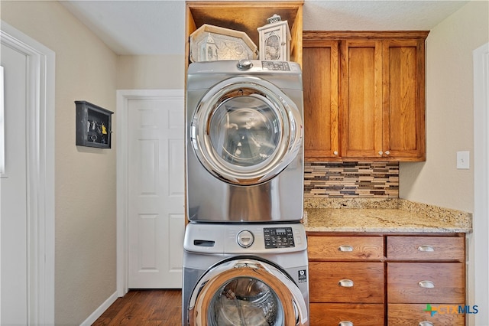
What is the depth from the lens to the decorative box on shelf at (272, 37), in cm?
178.8
